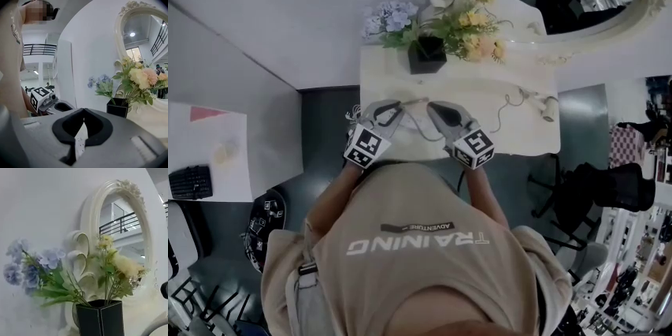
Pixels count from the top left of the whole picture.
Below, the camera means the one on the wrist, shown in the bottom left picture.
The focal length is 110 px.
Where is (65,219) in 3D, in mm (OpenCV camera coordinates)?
(-66, -112, 414)

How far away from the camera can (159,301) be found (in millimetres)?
573

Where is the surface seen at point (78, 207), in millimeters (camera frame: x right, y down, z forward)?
(-29, -170, 449)

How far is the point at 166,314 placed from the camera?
1.310 feet

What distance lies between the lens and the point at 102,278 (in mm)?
311

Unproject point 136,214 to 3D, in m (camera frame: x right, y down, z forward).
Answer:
(0.333, -0.284, 0.697)

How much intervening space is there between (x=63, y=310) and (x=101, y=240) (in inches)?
9.73

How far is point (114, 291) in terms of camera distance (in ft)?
1.010

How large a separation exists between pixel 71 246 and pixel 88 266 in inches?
3.26

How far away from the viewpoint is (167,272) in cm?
88.3

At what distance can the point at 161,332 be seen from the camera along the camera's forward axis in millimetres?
291

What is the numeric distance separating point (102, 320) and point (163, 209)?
160.5 centimetres

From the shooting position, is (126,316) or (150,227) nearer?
(126,316)

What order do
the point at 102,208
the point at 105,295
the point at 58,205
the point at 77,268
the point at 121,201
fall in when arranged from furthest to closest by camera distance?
the point at 121,201 → the point at 102,208 → the point at 58,205 → the point at 77,268 → the point at 105,295

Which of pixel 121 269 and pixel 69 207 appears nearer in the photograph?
pixel 121 269

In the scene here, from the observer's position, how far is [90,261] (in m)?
0.350

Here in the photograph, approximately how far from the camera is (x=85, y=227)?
39.8 centimetres

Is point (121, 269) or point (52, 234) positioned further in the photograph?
point (52, 234)

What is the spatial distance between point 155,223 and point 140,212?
298 millimetres

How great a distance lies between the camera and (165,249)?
3.103ft

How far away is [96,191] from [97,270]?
341mm

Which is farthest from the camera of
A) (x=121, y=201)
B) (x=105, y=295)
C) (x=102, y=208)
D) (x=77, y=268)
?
(x=121, y=201)

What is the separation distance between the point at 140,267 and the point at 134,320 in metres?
0.252
